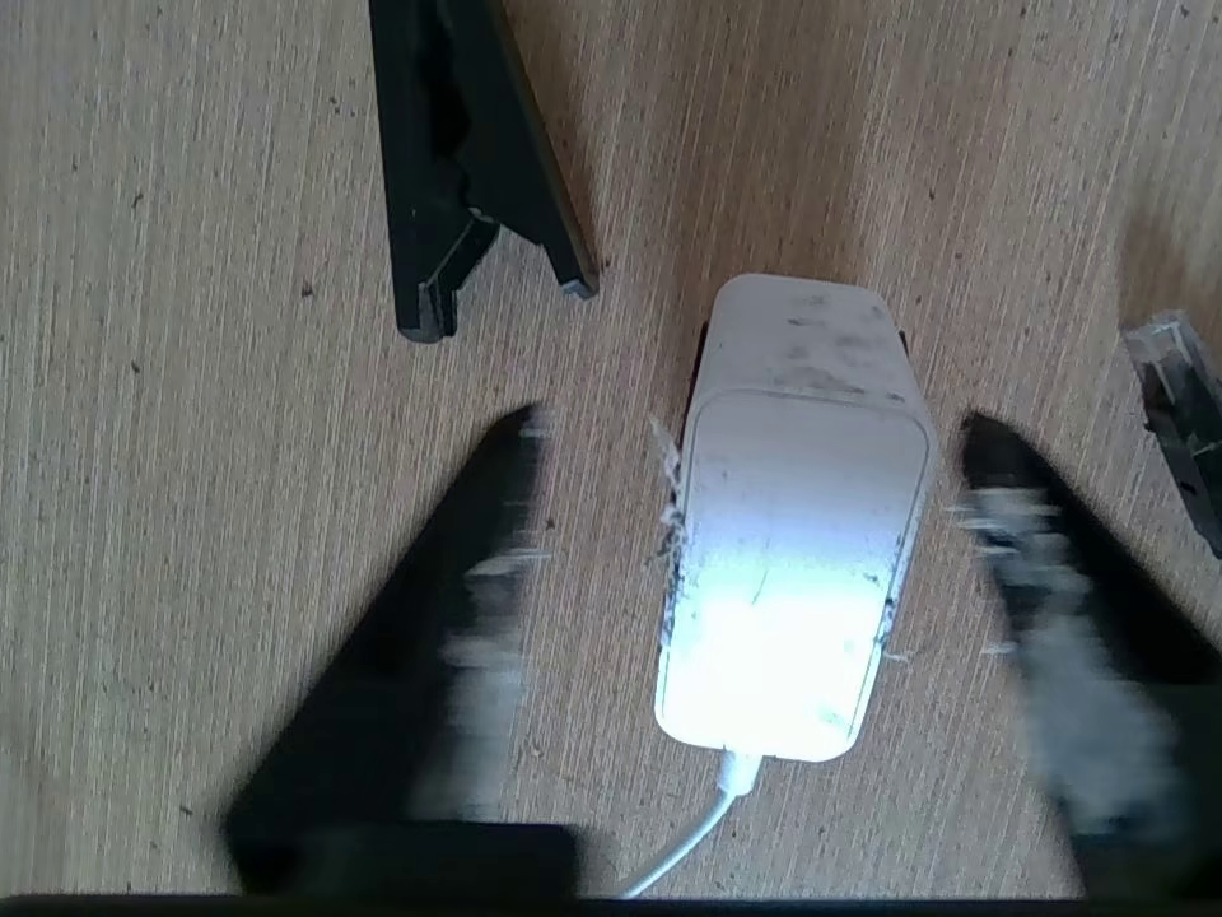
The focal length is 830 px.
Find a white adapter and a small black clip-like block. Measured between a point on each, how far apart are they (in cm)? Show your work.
White adapter: pixel (803, 510), depth ≈ 9.0 cm
Small black clip-like block: pixel (465, 164), depth ≈ 12.6 cm
Difference across the image ≈ 6.9 cm
Depth difference = 12.6 - 9.0 = 3.6 cm
Straight-line distance = √(difference across the image² + depth difference²) = √(6.9² + 3.6²) = 7.8 cm
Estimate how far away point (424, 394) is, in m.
0.153
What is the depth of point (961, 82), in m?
0.138
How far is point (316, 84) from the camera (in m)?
0.143
